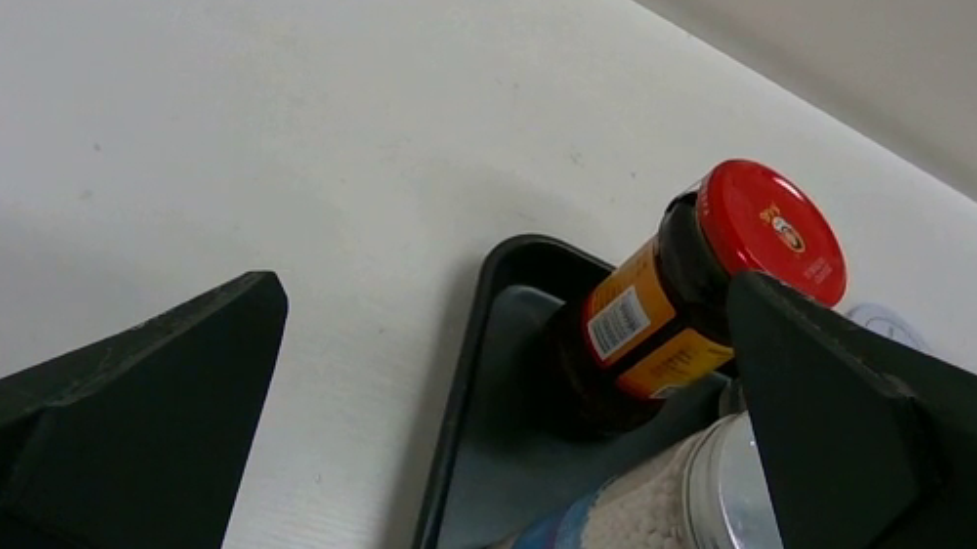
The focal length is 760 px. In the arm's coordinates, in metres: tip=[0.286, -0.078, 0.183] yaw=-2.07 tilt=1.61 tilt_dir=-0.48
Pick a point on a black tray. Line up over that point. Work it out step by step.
Black tray: at (499, 475)
Going straight down, the gripper lands at: (260, 545)
Offset right in the picture ≈ 0.090 m
Offset up in the picture ≈ 0.041 m
Picture right, in the arm's axes = (cos(yaw), sin(yaw)) = (cos(-2.07), sin(-2.07)) = (-0.479, -0.878)
Picture up, in the arm's axes = (-sin(yaw), cos(yaw)) = (0.878, -0.479)
Move = offset right × picture right + offset up × picture up = 0.090 × (-0.479, -0.878) + 0.041 × (0.878, -0.479) = (-0.007, -0.099) m
Target = tip + move = (0.286, -0.078) + (-0.007, -0.099) = (0.279, -0.177) m
Distance to move = √((-0.007)² + (-0.099)²) = 0.099 m
Lined up before moving (within 0.02 m)? 0.099 ≥ 0.02, so no
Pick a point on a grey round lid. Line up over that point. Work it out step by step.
Grey round lid: at (729, 516)
Going straight down, the gripper lands at: (260, 545)
Offset right in the picture ≈ 0.076 m
Offset up in the picture ≈ -0.023 m, ignoring height (the point only appears above the landing spot because of the viewpoint)
Picture right, in the arm's axes = (cos(yaw), sin(yaw)) = (cos(-2.07), sin(-2.07)) = (-0.479, -0.878)
Picture up, in the arm's axes = (-sin(yaw), cos(yaw)) = (0.878, -0.479)
Move = offset right × picture right + offset up × picture up = 0.076 × (-0.479, -0.878) + (-0.023) × (0.878, -0.479) = (-0.057, -0.056) m
Target = tip + move = (0.286, -0.078) + (-0.057, -0.056) = (0.229, -0.134) m
Distance to move = √((-0.057)² + (-0.056)²) = 0.080 m
Lined up before moving (within 0.02 m)? 0.080 ≥ 0.02, so no
